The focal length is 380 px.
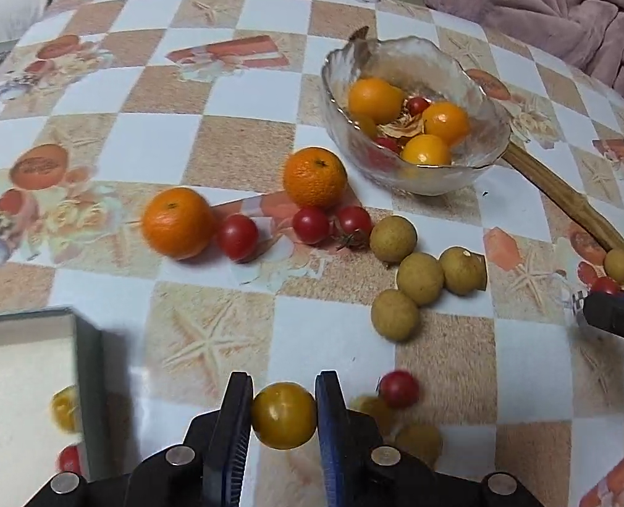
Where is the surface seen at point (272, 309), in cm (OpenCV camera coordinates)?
(-2.1, 2.9, 19.7)

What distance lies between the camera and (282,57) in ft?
0.960

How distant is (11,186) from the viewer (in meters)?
0.208

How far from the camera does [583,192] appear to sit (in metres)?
0.281

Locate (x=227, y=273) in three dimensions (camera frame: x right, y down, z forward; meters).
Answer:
(-0.046, 0.010, 0.203)

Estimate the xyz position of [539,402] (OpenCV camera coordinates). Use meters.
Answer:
(0.143, 0.088, 0.192)

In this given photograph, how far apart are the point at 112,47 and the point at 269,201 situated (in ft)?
0.769

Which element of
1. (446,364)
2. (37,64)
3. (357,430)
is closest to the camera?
(357,430)

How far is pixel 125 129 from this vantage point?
0.786ft

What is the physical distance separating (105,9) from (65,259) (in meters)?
0.307

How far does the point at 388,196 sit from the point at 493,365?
0.123 m

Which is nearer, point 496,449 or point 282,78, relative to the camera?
point 496,449

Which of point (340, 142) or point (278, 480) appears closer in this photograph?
point (278, 480)

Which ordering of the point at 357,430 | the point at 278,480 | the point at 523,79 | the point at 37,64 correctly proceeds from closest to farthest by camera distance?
1. the point at 357,430
2. the point at 278,480
3. the point at 37,64
4. the point at 523,79

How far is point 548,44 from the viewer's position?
457 mm

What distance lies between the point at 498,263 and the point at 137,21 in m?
0.386

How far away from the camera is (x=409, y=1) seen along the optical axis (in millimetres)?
552

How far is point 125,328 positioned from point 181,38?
26.4 centimetres

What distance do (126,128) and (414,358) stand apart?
0.794 feet

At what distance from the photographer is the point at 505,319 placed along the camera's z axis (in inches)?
8.38

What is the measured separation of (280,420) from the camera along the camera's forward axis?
95mm

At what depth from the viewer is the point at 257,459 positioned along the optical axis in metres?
0.162

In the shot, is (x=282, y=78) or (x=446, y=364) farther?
(x=282, y=78)
